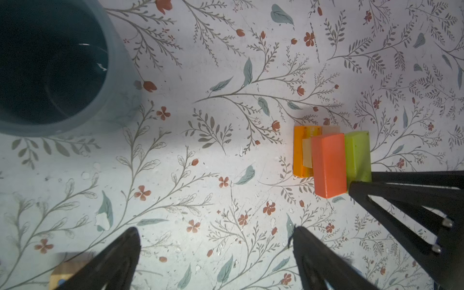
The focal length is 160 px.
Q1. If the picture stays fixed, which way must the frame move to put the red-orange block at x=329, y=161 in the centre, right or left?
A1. Right

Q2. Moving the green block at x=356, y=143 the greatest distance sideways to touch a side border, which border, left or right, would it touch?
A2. Left

